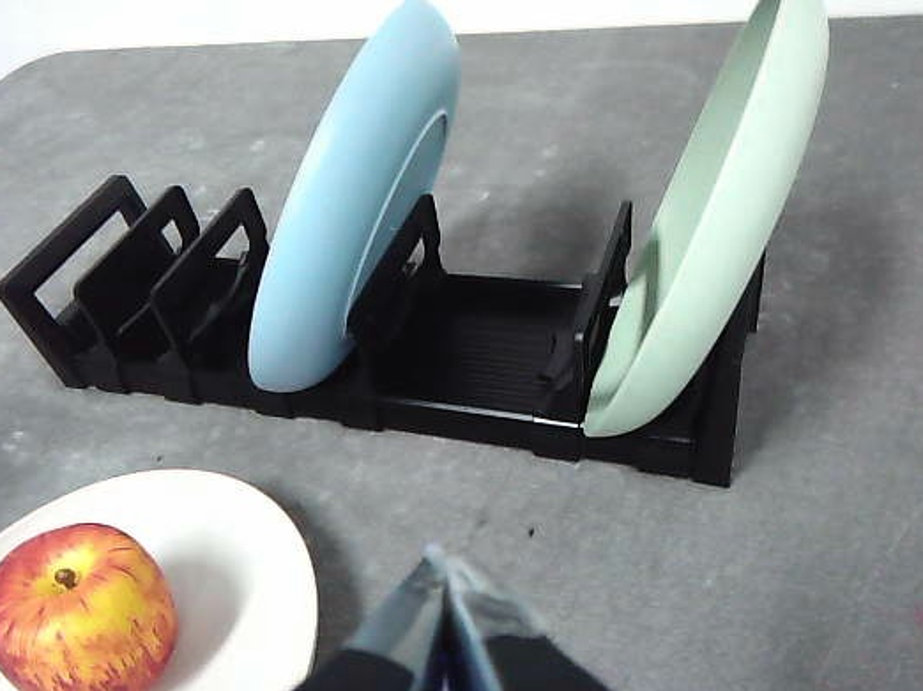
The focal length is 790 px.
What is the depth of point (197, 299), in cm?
48.8
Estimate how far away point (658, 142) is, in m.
0.565
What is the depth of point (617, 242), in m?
0.387
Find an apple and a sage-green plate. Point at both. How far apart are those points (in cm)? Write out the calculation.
Apple: pixel (76, 617), depth ≈ 29.9 cm
Sage-green plate: pixel (729, 186), depth ≈ 24.2 cm
Gap in the image plane ≈ 26.6 cm
Depth gap = 29.9 − 24.2 = 5.7 cm
Straight-line distance = √(gap in the image plane² + depth gap²) = √(26.6² + 5.7²) = 27.2 cm
